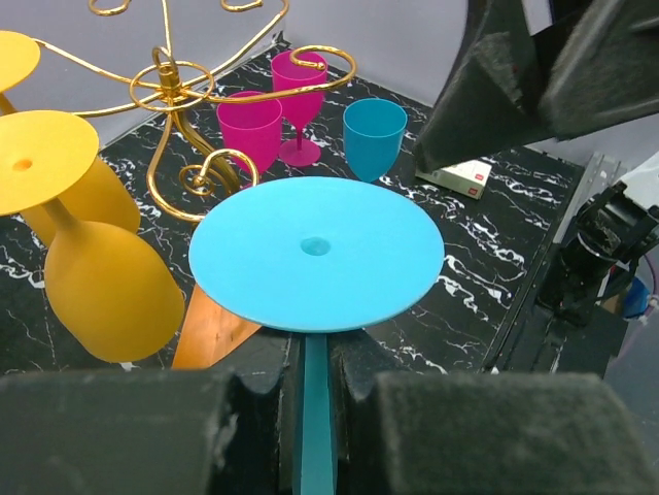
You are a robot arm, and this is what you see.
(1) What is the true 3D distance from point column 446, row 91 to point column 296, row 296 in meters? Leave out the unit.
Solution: 0.121
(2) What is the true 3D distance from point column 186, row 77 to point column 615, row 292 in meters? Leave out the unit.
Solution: 0.846
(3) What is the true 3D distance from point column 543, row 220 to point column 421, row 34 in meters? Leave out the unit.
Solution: 0.430
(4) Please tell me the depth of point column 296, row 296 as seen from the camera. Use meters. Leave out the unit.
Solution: 0.104
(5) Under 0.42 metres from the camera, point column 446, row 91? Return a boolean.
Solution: true
